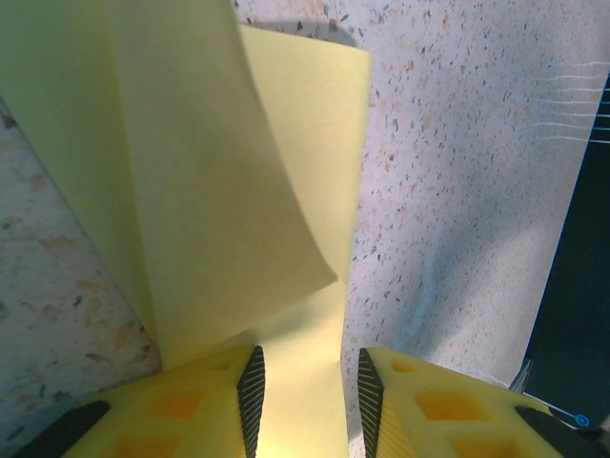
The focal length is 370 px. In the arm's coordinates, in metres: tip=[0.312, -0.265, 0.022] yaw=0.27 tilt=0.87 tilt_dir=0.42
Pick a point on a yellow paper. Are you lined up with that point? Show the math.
Yellow paper: pixel (238, 191)
Spot straight below the gripper: (277, 345)
Offset right in the image ≈ -0.010 m
Offset up in the image ≈ 0.044 m
Image right, in the arm's axes = (cos(yaw), sin(yaw)) = (cos(0.27), sin(0.27)) = (0.964, 0.267)
Image up, in the arm's axes = (-sin(yaw), cos(yaw)) = (-0.267, 0.964)
Move = offset right * image right + offset up * image up = -0.010 * (0.964, 0.267) + 0.044 * (-0.267, 0.964) = (-0.021, 0.040) m
New position = tip + move = (0.312, -0.265) + (-0.021, 0.040) = (0.291, -0.225) m
Distance to move = sqrt((-0.021)^2 + 0.040^2) = 0.045 m
Lined up (within 0.02 m)? 0.045 >= 0.02, so no
